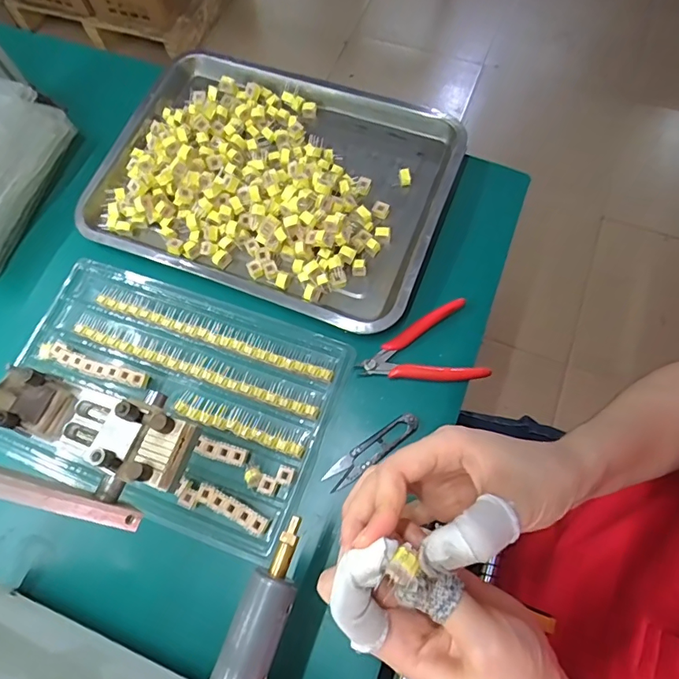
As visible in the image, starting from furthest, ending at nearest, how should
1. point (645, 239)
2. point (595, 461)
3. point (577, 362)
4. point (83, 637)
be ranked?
point (577, 362) > point (645, 239) > point (83, 637) > point (595, 461)

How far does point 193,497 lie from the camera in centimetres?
40.5

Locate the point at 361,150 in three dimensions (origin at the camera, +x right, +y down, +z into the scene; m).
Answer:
(0.025, -0.215, 0.524)

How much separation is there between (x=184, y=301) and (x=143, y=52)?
1.447 meters

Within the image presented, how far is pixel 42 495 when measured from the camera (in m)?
0.262

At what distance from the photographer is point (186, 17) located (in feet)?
4.820

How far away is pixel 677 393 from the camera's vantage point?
339 millimetres

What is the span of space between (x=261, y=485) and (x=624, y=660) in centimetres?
27.9

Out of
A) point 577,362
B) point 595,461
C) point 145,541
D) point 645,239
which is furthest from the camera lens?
point 577,362

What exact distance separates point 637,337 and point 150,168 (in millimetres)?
1626

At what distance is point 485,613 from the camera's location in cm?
21.6

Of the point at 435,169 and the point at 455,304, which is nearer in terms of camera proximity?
the point at 455,304

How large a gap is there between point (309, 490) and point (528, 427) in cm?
31.3

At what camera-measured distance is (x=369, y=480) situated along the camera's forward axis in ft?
0.828

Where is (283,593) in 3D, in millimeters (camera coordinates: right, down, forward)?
(-35, 156, 282)

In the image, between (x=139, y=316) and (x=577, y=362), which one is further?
(x=577, y=362)

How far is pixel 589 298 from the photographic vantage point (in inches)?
59.45

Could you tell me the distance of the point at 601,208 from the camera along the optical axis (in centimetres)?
130.8

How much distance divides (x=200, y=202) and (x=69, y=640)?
1.290 feet

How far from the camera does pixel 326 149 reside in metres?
0.518

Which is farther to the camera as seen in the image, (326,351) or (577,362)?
(577,362)

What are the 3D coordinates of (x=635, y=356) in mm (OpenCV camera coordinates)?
(1023, 59, 1590)

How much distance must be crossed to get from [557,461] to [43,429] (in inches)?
11.91
